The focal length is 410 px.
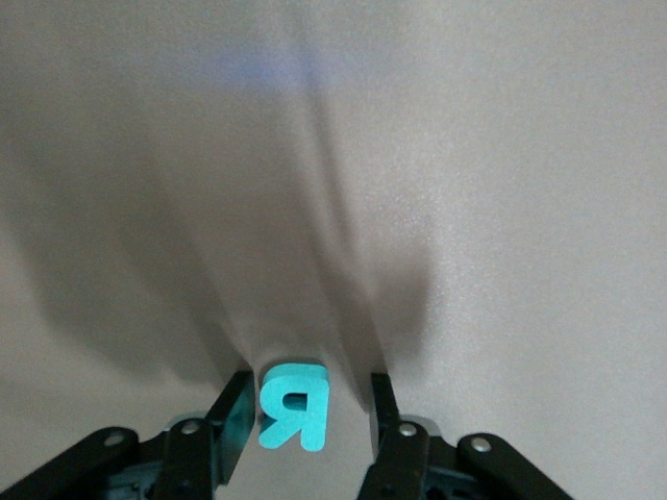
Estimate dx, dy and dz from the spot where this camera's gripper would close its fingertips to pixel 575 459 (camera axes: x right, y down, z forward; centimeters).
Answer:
(10.9, 2.2, 0.1)

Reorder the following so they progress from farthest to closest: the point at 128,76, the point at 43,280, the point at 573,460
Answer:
1. the point at 573,460
2. the point at 43,280
3. the point at 128,76

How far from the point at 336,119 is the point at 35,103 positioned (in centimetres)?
9.2

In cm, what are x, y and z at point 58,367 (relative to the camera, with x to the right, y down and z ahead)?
(-10.5, 4.3, 15.1)

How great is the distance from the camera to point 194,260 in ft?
0.454

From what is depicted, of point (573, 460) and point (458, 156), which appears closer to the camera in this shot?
point (458, 156)

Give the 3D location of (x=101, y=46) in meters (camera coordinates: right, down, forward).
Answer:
(-0.069, -0.061, 0.117)

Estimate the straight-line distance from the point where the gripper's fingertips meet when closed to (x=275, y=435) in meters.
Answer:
0.020

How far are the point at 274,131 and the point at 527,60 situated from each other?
79mm

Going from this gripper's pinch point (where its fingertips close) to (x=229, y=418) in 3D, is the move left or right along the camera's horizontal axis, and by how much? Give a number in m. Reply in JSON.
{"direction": "left", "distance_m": 0.024}

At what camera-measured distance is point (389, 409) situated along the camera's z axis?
0.131 meters

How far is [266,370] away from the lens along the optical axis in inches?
5.98

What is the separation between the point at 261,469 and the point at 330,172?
0.125 meters

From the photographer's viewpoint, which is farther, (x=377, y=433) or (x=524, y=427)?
(x=524, y=427)

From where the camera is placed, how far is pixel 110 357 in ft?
0.493

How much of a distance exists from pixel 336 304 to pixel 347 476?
0.260 ft

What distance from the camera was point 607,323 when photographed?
14.6cm

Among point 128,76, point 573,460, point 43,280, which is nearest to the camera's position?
point 128,76

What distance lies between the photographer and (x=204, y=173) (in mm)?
129

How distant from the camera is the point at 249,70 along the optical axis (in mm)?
120

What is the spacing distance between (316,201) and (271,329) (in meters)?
0.050

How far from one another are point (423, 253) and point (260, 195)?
0.058 metres

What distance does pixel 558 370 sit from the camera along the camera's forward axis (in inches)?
5.98

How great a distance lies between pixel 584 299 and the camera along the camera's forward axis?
14.3 centimetres

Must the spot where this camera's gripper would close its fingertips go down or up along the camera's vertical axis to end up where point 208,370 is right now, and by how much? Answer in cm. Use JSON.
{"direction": "up", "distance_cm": 1.9}

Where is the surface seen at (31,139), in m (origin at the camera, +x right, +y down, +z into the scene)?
(-0.095, -0.036, 0.125)
